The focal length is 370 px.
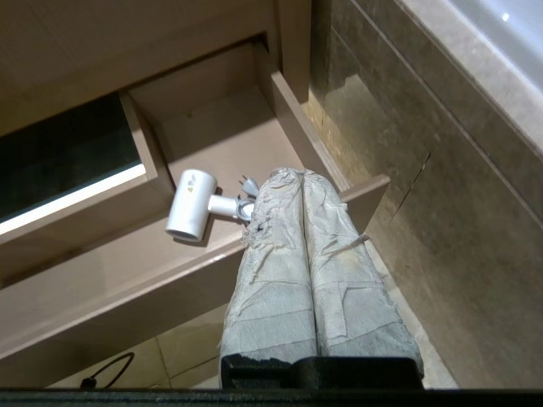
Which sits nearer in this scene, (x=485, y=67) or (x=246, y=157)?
(x=485, y=67)

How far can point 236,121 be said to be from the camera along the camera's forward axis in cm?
73.7

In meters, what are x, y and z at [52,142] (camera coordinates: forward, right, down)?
(0.803, -0.486, -0.136)

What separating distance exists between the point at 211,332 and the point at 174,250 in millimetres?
263

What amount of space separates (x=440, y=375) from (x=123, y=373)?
2.210 ft

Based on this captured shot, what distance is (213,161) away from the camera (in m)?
0.707

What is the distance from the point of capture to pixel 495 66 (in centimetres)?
36.2

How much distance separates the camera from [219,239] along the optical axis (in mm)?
643

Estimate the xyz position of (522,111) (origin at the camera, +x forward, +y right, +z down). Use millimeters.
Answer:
(341, 234, -86)

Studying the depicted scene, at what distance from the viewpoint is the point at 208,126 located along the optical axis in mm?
739

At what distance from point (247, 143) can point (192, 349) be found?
45.9cm

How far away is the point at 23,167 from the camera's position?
781mm

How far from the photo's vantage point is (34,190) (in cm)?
75.6

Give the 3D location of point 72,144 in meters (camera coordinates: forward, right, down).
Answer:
(0.797, -0.438, -0.128)

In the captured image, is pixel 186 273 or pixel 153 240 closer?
pixel 186 273

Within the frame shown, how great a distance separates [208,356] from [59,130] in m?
0.603

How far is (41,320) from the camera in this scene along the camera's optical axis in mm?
610

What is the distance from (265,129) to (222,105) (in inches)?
4.27

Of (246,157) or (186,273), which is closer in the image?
(186,273)

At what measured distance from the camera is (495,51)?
0.367m

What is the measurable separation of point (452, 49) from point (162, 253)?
0.523 metres
